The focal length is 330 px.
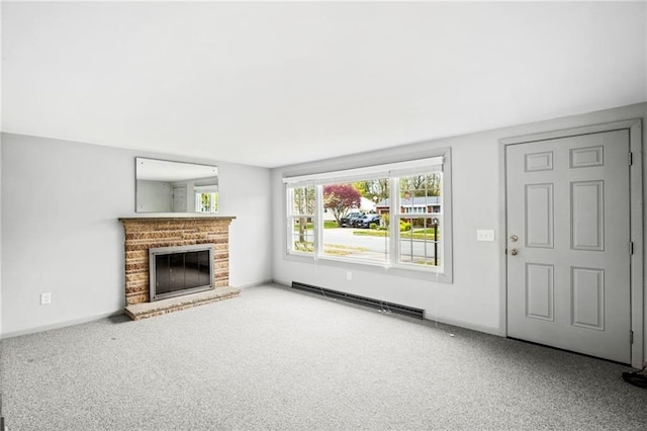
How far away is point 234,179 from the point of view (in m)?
5.66

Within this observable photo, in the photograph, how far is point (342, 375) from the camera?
2.73 meters

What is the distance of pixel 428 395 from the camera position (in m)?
2.45

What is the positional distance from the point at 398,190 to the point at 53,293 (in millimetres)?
4501

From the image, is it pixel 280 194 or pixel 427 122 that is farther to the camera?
pixel 280 194

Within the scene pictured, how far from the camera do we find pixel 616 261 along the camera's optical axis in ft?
9.55

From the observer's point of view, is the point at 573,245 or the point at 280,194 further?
the point at 280,194

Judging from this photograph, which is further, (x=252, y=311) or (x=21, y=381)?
(x=252, y=311)

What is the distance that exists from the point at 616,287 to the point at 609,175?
1.01m

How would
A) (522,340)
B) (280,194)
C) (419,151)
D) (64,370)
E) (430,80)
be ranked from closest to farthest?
1. (430,80)
2. (64,370)
3. (522,340)
4. (419,151)
5. (280,194)

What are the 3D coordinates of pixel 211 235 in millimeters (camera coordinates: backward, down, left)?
(-5340, 322, 1826)

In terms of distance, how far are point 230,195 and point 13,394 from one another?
3.65 m

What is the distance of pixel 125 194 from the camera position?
4.46m

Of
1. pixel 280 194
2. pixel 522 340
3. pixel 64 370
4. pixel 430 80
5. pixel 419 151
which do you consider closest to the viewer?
pixel 430 80

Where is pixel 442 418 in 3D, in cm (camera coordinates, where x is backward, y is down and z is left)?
(-218, 135, -79)

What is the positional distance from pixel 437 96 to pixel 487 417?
235 cm

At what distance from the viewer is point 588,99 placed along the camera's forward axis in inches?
106

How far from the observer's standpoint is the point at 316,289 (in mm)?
5418

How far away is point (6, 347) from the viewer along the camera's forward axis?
3.32m

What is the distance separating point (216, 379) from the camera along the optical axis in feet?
8.78

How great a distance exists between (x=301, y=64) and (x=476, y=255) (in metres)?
2.91

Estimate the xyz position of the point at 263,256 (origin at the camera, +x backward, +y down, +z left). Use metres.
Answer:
(-6.14, 0.77, 1.13)

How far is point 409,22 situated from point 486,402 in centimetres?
253
